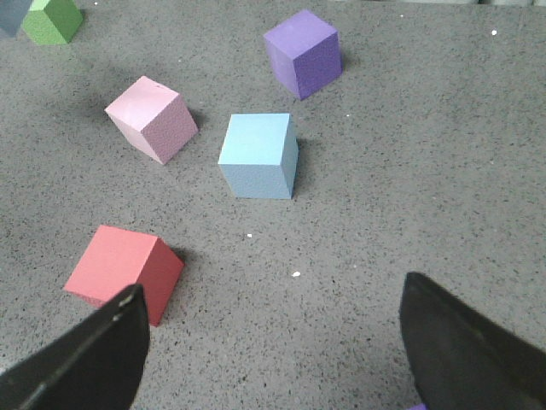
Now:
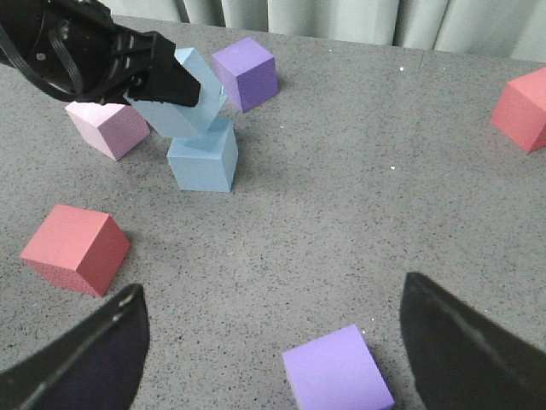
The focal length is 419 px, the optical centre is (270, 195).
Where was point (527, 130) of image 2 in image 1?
out of view
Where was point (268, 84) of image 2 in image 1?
[330, 65]
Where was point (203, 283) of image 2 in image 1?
[266, 311]
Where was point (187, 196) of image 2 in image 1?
[242, 205]
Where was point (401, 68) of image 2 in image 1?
[493, 32]
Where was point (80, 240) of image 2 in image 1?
[127, 269]
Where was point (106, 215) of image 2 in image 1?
[154, 237]
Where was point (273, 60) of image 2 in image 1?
[335, 35]
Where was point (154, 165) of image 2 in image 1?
[205, 168]
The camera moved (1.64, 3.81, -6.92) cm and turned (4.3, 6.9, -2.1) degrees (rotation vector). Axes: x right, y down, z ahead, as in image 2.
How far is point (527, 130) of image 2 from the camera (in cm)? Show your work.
In image 1: out of view, so can't triangulate
Estimated depth: about 47.1 cm
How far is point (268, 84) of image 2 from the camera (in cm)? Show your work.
In image 1: (330, 65)
Lens distortion: small
With the camera's turn undone = (330, 65) rotated by (-4.3, -6.9, 2.1) degrees = (282, 101)
Shift in y = 101 - 84 = 17 px
Pixels from centre = 101 - 195 = -94 px
Depth = (focal length * move down - pixels from centre * move ahead) / shift = (419 * 3.81 - (-94) * (-6.92)) / 17 = (1596.39 - 650.48) / 17 = 945.91 / 17 = 55.6 cm
